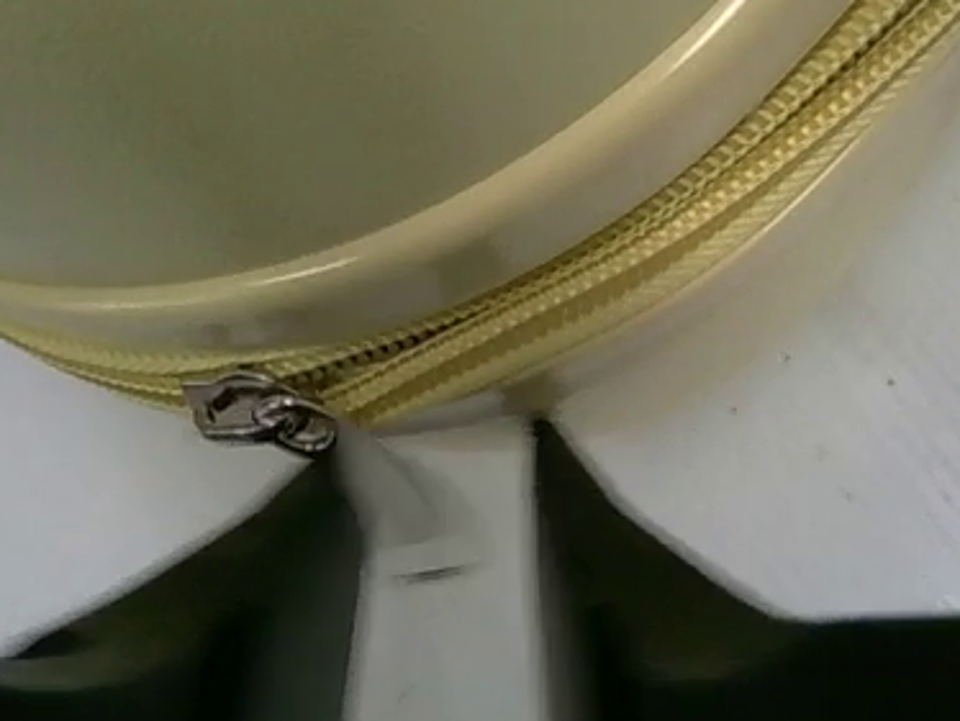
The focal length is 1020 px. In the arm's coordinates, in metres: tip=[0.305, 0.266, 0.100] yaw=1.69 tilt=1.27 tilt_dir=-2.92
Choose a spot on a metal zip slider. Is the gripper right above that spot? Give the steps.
Metal zip slider: pixel (414, 519)
Going straight down, the gripper lands at: (449, 446)
Offset right in the picture ~ -0.037 m
Offset up in the picture ~ 0.004 m
Picture right, in the arm's axes = (cos(yaw), sin(yaw)) = (cos(1.69), sin(1.69)) = (-0.119, 0.993)
Picture up, in the arm's axes = (-sin(yaw), cos(yaw)) = (-0.993, -0.119)
Move = offset right * picture right + offset up * picture up = -0.037 * (-0.119, 0.993) + 0.004 * (-0.993, -0.119) = (0.000, -0.037) m
Goal = tip + move = (0.305, 0.266) + (0.000, -0.037) = (0.305, 0.229) m
Distance to move = sqrt(0.000**2 + (-0.037)**2) = 0.037 m
Lined up (within 0.02 m)? 0.037 >= 0.02, so no
